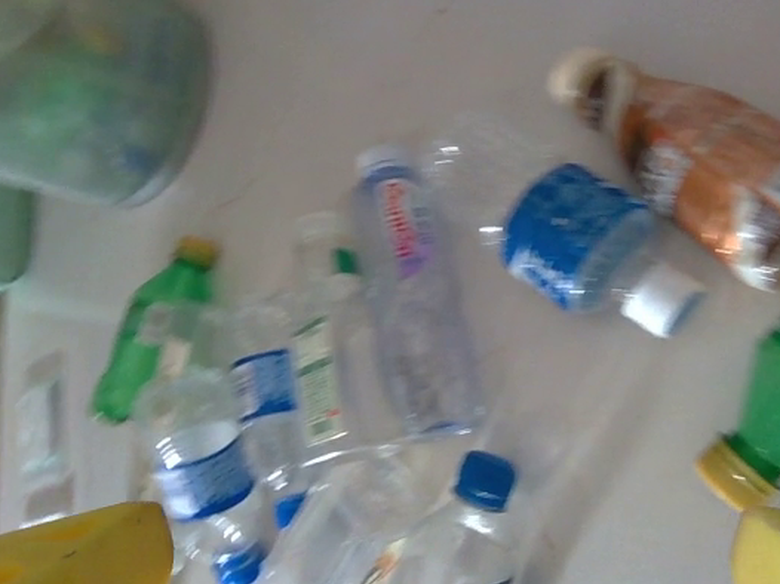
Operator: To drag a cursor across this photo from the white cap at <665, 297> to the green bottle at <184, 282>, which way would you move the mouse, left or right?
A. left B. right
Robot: A
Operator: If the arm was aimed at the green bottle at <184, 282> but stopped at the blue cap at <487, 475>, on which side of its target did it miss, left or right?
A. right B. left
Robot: A
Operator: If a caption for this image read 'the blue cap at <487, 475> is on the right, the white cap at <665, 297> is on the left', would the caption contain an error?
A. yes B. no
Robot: A
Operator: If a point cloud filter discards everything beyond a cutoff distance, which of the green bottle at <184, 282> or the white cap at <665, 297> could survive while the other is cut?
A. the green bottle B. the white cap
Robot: B
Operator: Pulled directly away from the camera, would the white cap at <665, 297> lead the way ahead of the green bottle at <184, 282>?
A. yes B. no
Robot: B
